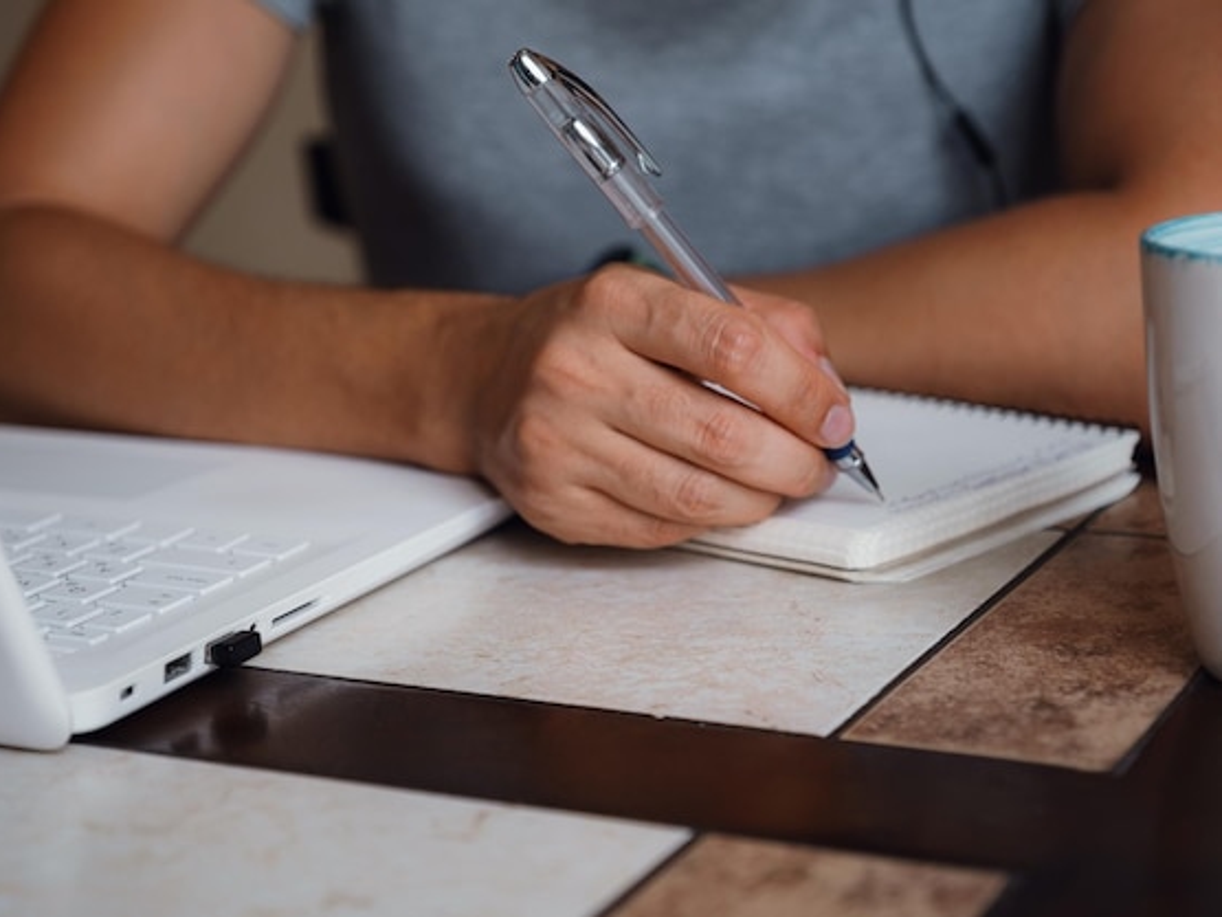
Length of the pen clip near (592, 106) in m? Reply in plain English.
Lengthwise, the pen clip near (592, 106) comes in at around 0.051 m.
wondering how long the pen near (634, 194) is
In m, please. Reply in plain English.
The object referred to as the pen near (634, 194) is roughly 0.157 m long.
Compute the depth of the pen near (634, 194) in camera coordinates. In m, please. Reply in plain English.
The estimated depth of the pen near (634, 194) from the camera is 0.791 m.
